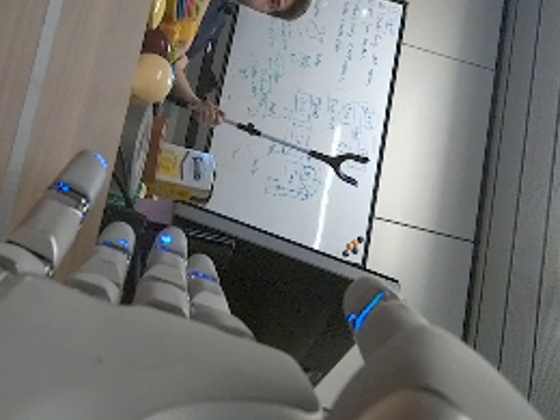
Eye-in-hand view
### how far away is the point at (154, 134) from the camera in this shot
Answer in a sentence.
The point at (154, 134) has a depth from the camera of 0.82 m.

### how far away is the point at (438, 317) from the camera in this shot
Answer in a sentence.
The point at (438, 317) has a depth from the camera of 2.33 m.

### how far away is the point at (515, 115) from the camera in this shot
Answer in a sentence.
The point at (515, 115) has a depth from the camera of 2.28 m.

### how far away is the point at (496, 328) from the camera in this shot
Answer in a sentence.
The point at (496, 328) has a depth from the camera of 2.14 m.

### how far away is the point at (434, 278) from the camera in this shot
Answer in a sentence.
The point at (434, 278) has a depth from the camera of 2.34 m.

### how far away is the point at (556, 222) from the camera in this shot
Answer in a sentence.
The point at (556, 222) has a depth from the camera of 1.93 m.

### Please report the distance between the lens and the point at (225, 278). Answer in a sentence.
Relative to the camera, the point at (225, 278) sits at a depth of 0.76 m.

